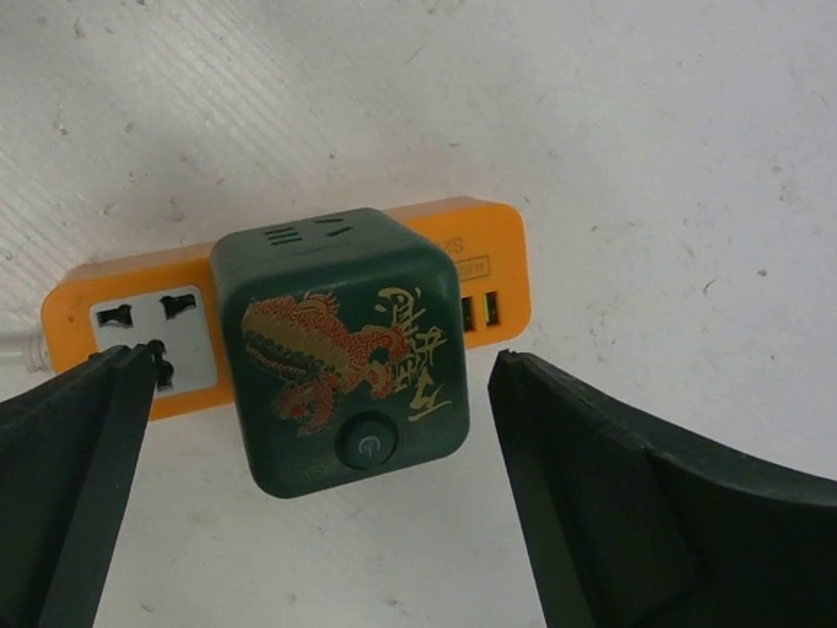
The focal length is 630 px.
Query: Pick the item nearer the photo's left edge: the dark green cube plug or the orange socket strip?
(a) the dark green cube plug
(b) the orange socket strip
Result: a
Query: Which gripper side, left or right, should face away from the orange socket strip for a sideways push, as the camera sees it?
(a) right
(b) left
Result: b
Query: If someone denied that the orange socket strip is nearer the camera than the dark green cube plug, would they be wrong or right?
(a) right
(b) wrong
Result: a
